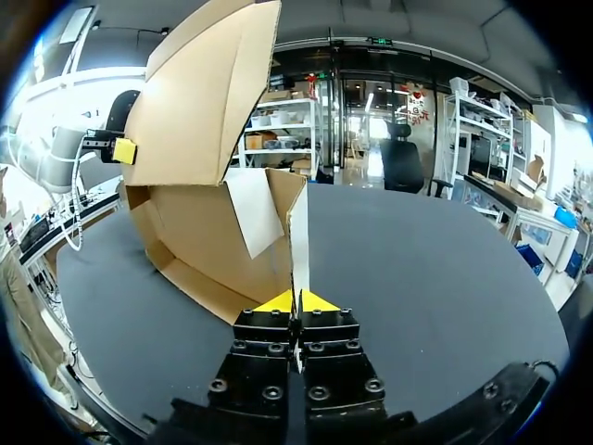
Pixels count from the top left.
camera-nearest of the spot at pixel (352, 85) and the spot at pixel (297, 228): the spot at pixel (297, 228)
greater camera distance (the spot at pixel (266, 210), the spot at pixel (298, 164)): the spot at pixel (298, 164)
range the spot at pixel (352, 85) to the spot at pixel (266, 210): 4794 millimetres
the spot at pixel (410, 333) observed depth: 140 millimetres
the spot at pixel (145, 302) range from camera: 169 millimetres
